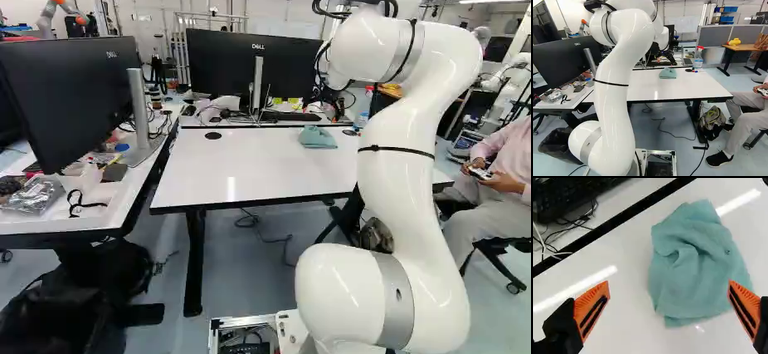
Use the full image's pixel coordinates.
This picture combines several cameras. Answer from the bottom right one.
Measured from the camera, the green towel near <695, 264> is 27.2 centimeters away.
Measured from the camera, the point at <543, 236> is 41.8 centimeters away.
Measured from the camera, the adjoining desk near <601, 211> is 38.4 centimeters away.
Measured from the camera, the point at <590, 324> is 15.3 centimeters away.
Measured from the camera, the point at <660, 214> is 34.2 centimeters away.
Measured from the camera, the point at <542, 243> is 38.4 centimeters away.
